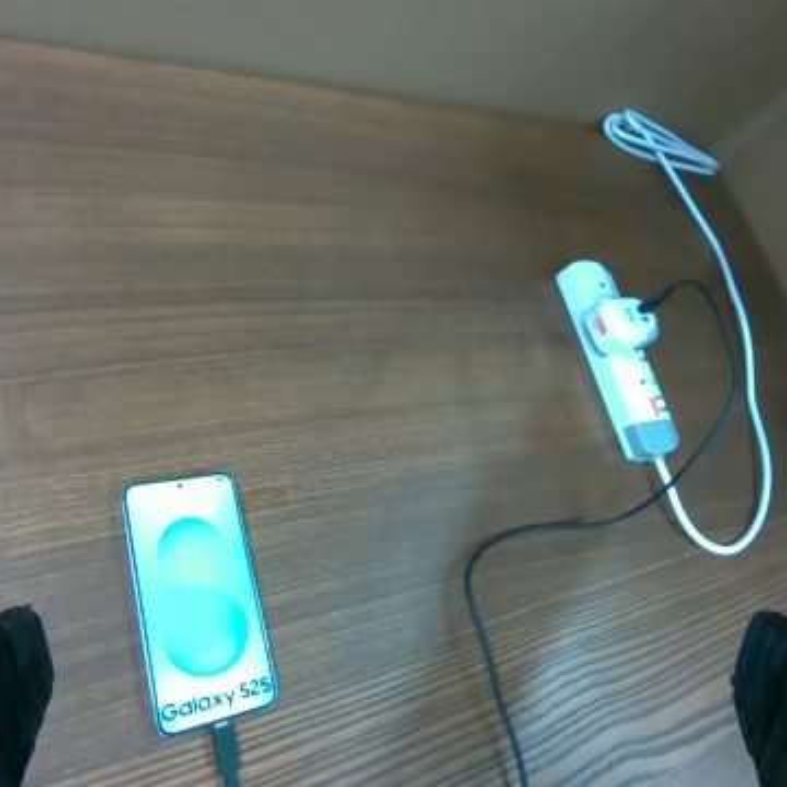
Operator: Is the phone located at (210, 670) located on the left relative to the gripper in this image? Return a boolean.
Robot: True
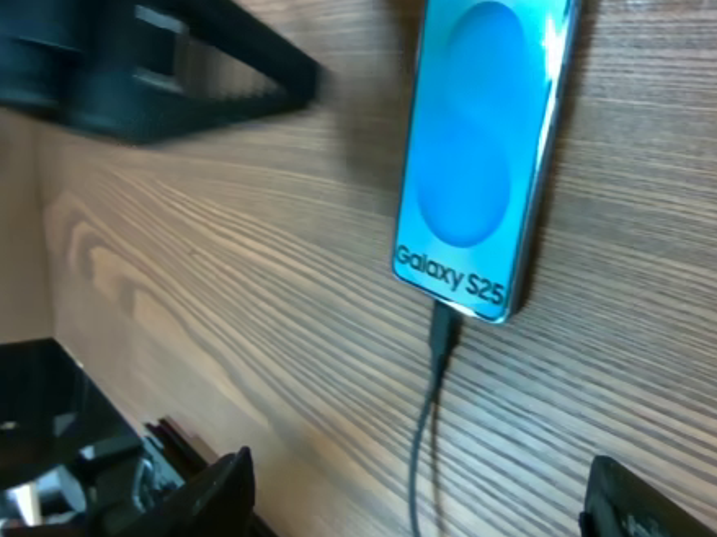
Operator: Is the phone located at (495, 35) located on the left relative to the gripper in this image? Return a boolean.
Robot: False
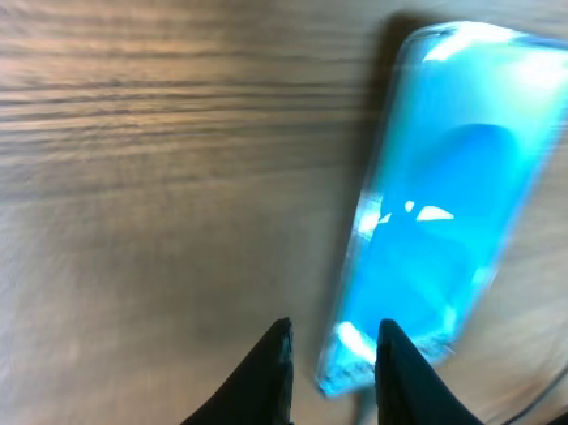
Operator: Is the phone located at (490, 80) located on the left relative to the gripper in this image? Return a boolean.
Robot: False
